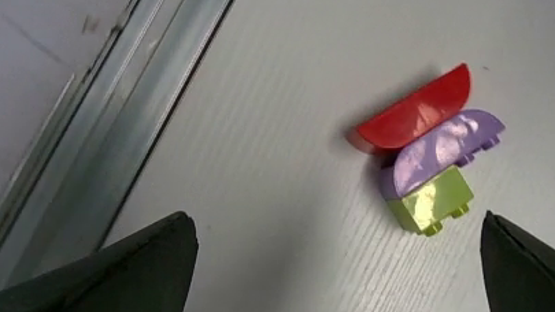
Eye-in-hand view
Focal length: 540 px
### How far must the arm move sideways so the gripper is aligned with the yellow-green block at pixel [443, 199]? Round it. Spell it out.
two inches to the right

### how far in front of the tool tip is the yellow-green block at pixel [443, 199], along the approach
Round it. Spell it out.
three inches

